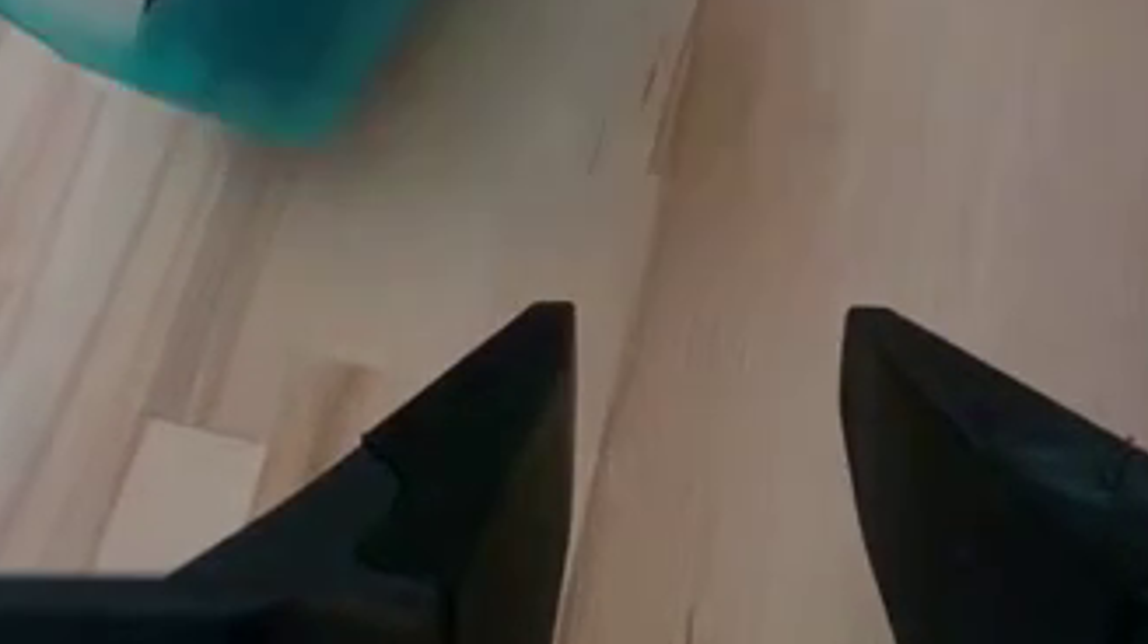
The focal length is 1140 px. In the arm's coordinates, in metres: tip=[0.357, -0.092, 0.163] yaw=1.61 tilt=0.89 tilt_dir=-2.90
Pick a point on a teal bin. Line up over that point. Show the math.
Teal bin: at (267, 33)
Going straight down, the gripper lands at: (855, 618)
Gap right in the image ≈ -0.134 m
Gap up in the image ≈ 0.143 m
Image right, in the arm's axes = (cos(yaw), sin(yaw)) = (cos(1.61), sin(1.61)) = (-0.039, 0.999)
Image up, in the arm's axes = (-sin(yaw), cos(yaw)) = (-0.999, -0.039)
Move = gap right × image right + gap up × image up = -0.134 × (-0.039, 0.999) + 0.143 × (-0.999, -0.039) = (-0.138, -0.139) m
New position = tip + move = (0.357, -0.092) + (-0.138, -0.139) = (0.219, -0.231) m
Distance to move = √((-0.138)² + (-0.139)²) = 0.196 m
Lined up before the move (within 0.02 m)? 0.196 ≥ 0.02, so no
